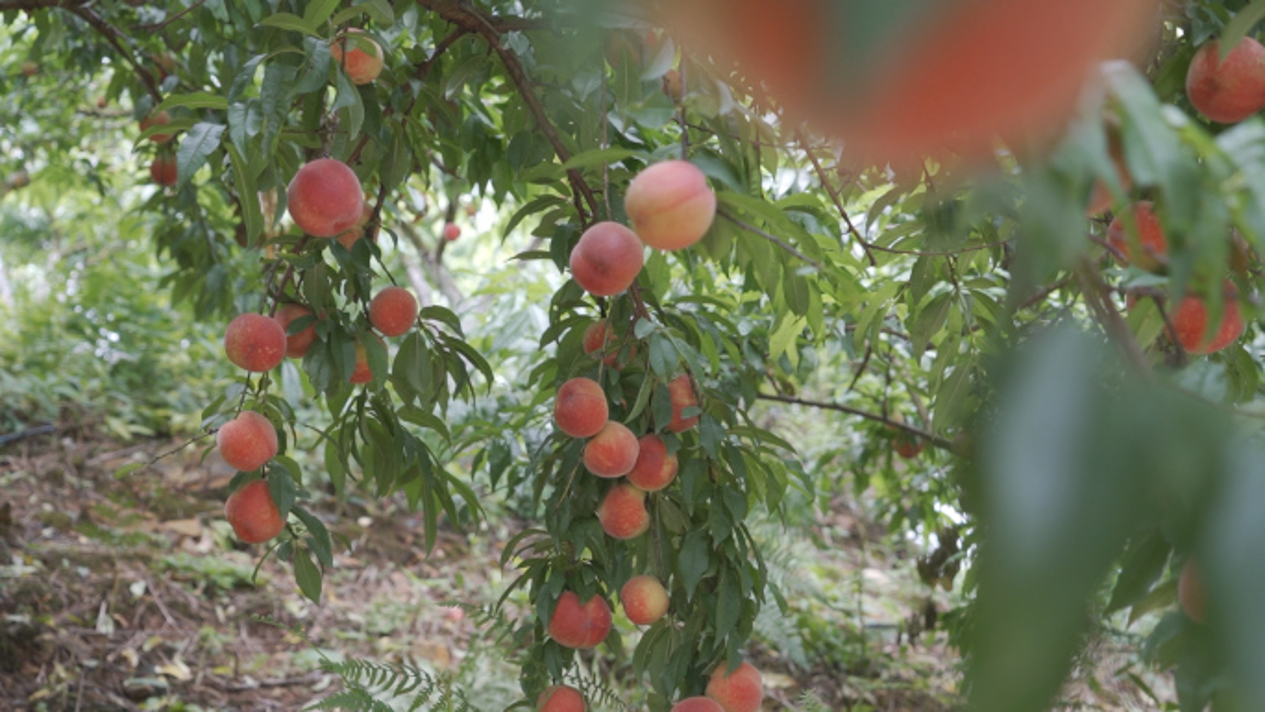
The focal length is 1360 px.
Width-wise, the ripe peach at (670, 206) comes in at 7.2 centimeters.
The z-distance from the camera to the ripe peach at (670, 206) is 107.4 centimeters.
